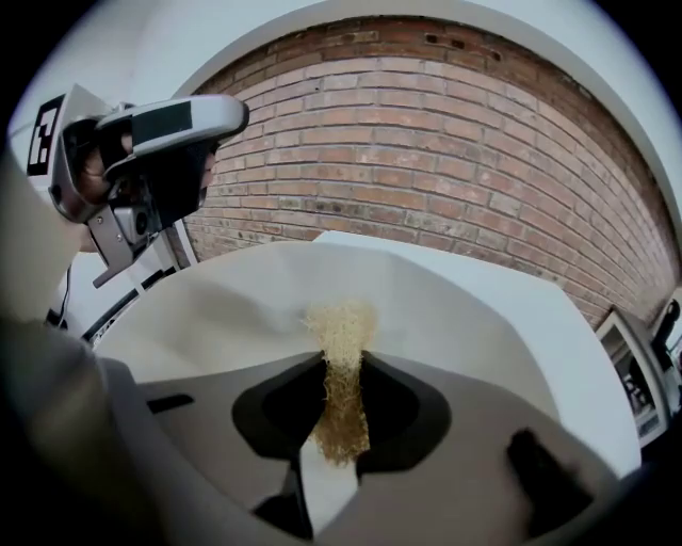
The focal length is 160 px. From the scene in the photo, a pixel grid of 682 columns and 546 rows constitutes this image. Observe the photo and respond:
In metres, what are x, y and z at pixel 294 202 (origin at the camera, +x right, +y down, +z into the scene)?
(-0.196, -0.276, 0.584)

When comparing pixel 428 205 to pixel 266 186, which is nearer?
pixel 428 205

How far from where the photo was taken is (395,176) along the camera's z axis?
0.43 meters

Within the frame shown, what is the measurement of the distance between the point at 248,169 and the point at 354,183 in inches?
18.75

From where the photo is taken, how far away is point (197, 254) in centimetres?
110.4

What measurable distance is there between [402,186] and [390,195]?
47 mm

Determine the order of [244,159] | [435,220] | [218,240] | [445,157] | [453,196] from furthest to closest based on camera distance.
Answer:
[218,240] → [244,159] → [435,220] → [453,196] → [445,157]

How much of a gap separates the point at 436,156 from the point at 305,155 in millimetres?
417

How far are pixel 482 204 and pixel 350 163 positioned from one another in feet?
1.41

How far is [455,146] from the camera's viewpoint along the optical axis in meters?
0.33

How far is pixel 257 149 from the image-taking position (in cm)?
50.5

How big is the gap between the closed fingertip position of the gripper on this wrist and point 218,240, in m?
1.16

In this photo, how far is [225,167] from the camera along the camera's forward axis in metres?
0.59

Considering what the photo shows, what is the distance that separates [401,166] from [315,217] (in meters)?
0.34

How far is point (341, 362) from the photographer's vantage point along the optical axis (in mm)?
89

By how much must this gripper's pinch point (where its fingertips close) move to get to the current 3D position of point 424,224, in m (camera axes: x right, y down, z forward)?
(0.265, -0.209, 0.373)

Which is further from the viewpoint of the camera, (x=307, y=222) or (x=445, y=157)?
(x=307, y=222)

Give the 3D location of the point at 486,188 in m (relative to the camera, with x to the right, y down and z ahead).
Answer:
(0.418, -0.250, 0.352)

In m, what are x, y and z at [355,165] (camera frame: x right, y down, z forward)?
(0.033, -0.335, 0.450)

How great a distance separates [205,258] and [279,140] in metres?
1.17

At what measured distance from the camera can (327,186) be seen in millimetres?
513

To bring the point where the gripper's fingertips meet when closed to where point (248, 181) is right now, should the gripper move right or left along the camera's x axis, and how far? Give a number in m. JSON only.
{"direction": "left", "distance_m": 0.418}

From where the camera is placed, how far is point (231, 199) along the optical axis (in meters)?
0.68

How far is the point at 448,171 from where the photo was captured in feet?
1.22

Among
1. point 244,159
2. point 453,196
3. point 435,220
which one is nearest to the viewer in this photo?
point 453,196

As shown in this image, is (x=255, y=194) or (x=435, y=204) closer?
(x=435, y=204)
